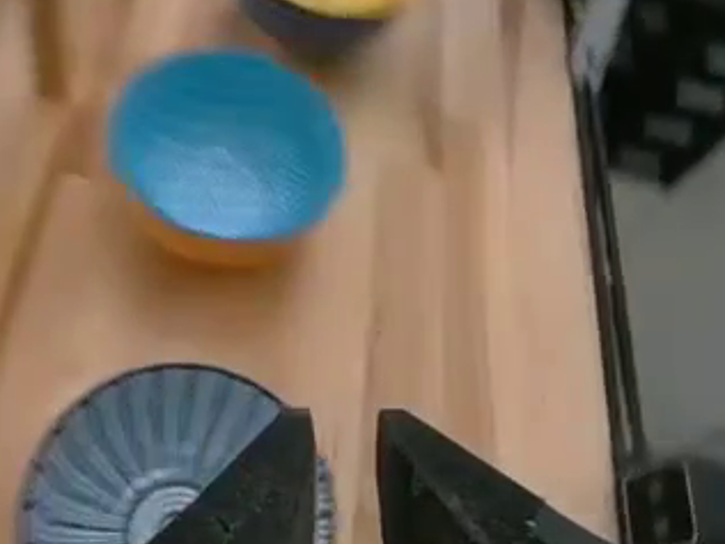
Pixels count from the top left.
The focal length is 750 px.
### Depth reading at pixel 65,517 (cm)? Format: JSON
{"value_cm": 28.0}

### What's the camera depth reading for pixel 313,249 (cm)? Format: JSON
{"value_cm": 41.4}

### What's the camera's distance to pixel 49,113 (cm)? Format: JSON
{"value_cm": 40.4}

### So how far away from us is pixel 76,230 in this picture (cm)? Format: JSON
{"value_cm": 37.5}

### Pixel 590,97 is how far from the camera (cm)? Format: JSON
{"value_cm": 55.8}

